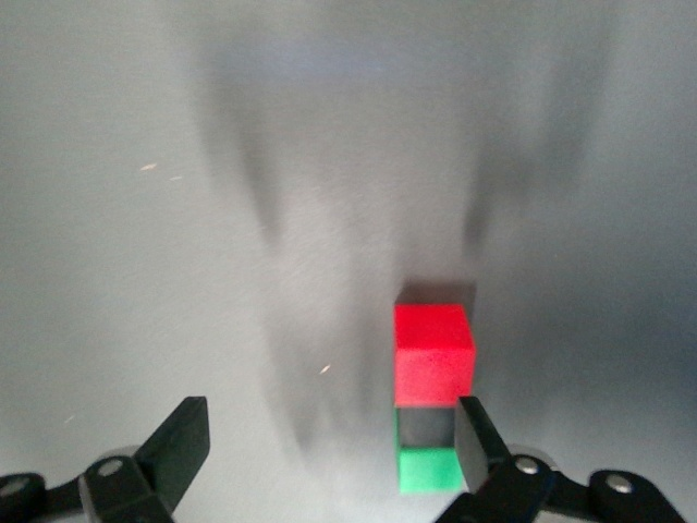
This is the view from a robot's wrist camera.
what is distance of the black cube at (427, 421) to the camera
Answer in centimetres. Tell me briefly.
The camera sees the black cube at (427, 421) at a depth of 21.4 centimeters.
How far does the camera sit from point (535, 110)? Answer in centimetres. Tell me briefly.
Point (535, 110) is at a depth of 16.6 centimeters.
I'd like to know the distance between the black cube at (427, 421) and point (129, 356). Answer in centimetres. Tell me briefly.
Going straight from the black cube at (427, 421) to point (129, 356) covers 16.4 centimeters.
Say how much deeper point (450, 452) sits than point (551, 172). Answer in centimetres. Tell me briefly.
The extra depth of point (450, 452) over point (551, 172) is 3.6 centimeters.
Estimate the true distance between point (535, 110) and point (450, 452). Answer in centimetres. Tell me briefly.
The actual distance between point (535, 110) and point (450, 452) is close to 16.6 centimeters.
